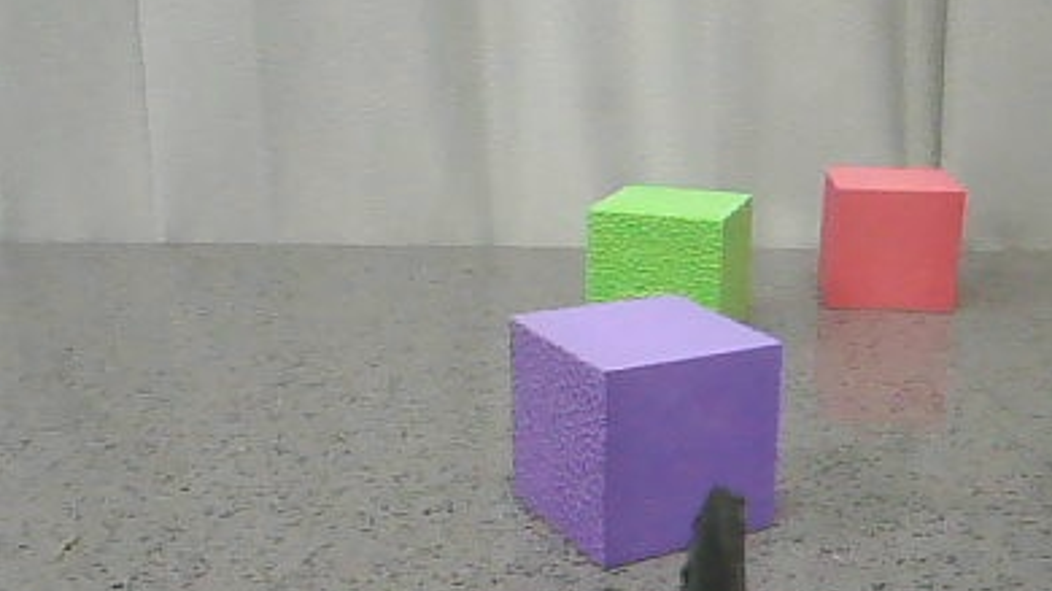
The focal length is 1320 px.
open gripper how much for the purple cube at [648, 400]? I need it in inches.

3.2 inches

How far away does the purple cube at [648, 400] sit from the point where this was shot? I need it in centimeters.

36.2 centimeters

